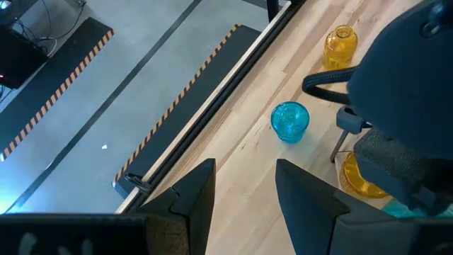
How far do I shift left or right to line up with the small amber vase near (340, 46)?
Right 21.0cm

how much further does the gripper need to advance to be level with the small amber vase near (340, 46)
38.0cm

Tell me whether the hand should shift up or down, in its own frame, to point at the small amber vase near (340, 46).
Up

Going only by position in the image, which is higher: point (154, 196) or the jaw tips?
The jaw tips

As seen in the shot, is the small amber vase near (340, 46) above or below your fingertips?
Above

